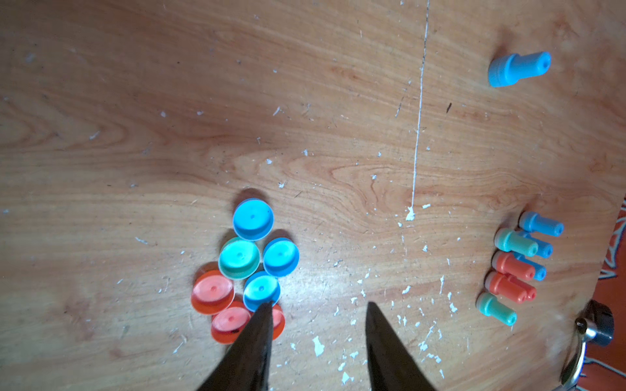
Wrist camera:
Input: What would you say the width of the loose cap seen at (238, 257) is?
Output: The loose cap seen at (238, 257) measures 1.1 in across.
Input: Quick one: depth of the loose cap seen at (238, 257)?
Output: From the viewpoint of this photo, the loose cap seen at (238, 257) is 6.0 in away.
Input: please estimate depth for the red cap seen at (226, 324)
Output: The camera is separated from the red cap seen at (226, 324) by 6.2 in.
